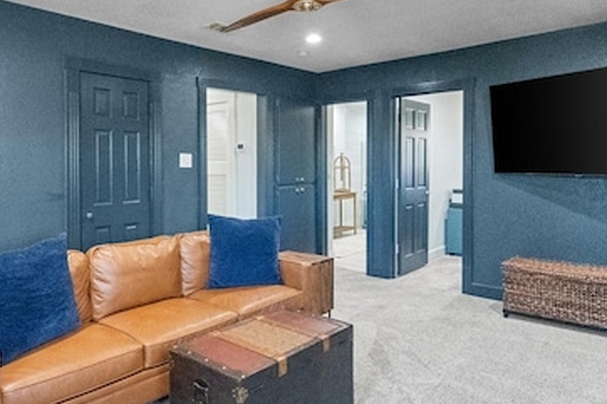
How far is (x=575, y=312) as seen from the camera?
3.75 metres

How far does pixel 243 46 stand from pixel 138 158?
4.68 ft

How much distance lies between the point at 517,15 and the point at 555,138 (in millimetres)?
1019

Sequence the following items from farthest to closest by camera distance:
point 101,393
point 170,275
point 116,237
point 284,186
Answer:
point 284,186 > point 116,237 > point 170,275 > point 101,393

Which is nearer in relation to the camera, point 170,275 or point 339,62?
point 170,275

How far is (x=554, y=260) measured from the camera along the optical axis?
4.21 meters

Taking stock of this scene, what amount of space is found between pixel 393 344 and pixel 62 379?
7.14 feet

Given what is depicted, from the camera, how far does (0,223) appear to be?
312cm

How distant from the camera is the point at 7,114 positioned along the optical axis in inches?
122

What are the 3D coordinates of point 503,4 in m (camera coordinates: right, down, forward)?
(1.38, -1.38, 3.23)

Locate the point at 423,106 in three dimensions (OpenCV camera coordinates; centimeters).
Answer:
(145, -118, 576)

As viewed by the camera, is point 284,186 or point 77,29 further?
point 284,186

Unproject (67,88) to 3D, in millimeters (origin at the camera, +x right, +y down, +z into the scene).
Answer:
(-1756, -854, 3392)

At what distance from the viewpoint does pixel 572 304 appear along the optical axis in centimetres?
376

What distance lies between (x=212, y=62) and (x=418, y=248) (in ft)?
10.6

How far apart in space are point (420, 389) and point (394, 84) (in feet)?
10.5

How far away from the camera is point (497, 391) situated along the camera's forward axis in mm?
2840

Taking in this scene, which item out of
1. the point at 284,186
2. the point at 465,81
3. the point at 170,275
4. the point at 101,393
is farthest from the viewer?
the point at 284,186

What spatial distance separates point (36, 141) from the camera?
3260 millimetres

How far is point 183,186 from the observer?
168 inches

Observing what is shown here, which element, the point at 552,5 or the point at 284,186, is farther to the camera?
the point at 284,186

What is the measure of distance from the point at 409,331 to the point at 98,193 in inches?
103

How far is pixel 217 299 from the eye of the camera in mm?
3094
